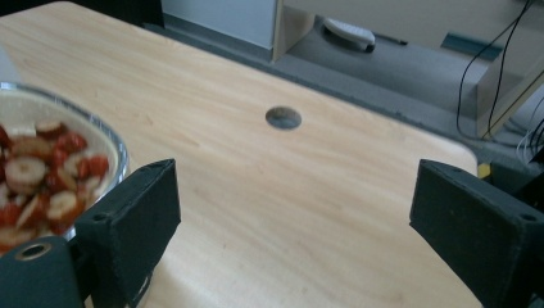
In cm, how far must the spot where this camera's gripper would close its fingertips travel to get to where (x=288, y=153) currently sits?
22.5

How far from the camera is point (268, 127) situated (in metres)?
0.365

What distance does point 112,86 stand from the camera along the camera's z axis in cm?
39.2

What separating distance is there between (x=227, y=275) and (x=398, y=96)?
1.548 meters

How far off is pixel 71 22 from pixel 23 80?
18.8cm

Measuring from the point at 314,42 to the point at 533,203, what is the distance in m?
1.423

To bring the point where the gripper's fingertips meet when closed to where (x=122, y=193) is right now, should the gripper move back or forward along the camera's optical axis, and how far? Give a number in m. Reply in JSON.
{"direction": "back", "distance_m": 0.041}

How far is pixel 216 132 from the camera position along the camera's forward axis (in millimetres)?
349

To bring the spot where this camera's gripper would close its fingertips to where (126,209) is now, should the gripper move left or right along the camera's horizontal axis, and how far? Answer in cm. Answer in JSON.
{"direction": "left", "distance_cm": 4.3}

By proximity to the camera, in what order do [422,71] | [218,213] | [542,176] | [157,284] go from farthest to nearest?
[422,71]
[542,176]
[218,213]
[157,284]

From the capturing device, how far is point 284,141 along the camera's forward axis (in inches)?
13.79

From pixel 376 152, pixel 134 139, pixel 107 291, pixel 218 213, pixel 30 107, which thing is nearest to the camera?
pixel 107 291

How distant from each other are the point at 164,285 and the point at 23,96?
0.166 m

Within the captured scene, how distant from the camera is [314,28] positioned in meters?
2.019

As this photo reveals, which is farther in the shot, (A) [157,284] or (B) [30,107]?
(A) [157,284]

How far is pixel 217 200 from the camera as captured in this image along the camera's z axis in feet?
0.925

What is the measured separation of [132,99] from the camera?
37.7cm

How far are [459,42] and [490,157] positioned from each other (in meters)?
0.545

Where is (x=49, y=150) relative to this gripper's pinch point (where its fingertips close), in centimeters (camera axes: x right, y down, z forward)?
(-13.7, -0.8, 4.7)

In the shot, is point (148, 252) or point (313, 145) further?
point (313, 145)

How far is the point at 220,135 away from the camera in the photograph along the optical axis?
0.346 meters

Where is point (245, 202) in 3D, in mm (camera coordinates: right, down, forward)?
(-26, 49, 284)

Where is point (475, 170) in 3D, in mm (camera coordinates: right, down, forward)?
(258, 21, 349)

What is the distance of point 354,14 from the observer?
1.294 meters

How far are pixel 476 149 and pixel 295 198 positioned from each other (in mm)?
1385

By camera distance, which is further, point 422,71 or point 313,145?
point 422,71

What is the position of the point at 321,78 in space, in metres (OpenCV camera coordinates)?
(0.284, -0.424, 1.577)
